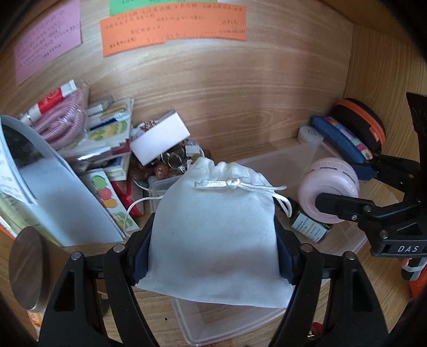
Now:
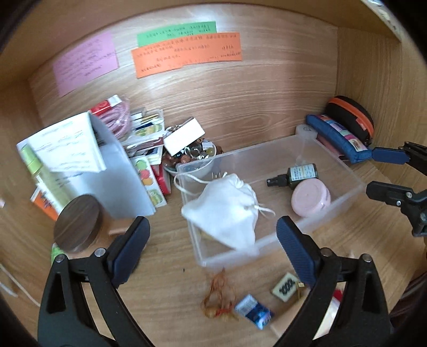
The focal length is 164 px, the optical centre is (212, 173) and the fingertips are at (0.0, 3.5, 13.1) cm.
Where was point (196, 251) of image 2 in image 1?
[180, 322]
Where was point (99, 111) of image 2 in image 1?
[47, 103]
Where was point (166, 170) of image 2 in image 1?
[137, 185]
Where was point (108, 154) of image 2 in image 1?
[50, 170]
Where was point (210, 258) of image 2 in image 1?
[203, 336]
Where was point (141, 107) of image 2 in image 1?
[107, 95]
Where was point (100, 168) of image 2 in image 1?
[29, 200]
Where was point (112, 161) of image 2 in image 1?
[58, 178]
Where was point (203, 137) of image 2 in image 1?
[187, 138]
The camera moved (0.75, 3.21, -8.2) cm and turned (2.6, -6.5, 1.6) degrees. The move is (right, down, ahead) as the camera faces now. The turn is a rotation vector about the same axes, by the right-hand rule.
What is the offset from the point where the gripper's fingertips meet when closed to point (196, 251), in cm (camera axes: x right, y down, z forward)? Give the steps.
Same point in image 1: (180, 322)
Lens distortion: too large to triangulate
Depth: about 15.2 cm
Right of the camera: about -1.7 cm
Down from the camera: about 7.9 cm
Offset = (right, down, depth) - fingertips = (-1.7, 7.9, 15.2) - (0.0, 3.5, 13.1) = (-1.7, 4.4, 2.1) cm
Between the fingers? no
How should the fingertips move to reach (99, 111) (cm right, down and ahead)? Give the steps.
Same point in image 1: (47, 103)
Lens distortion: too large to triangulate
Depth: about 20.4 cm
Right of the camera: about -18.4 cm
Down from the camera: about -10.0 cm
Offset = (right, down, depth) - fingertips = (-18.4, -10.0, 20.4) - (0.0, 3.5, 13.1) = (-18.4, -13.5, 7.3) cm
Between the fingers? no
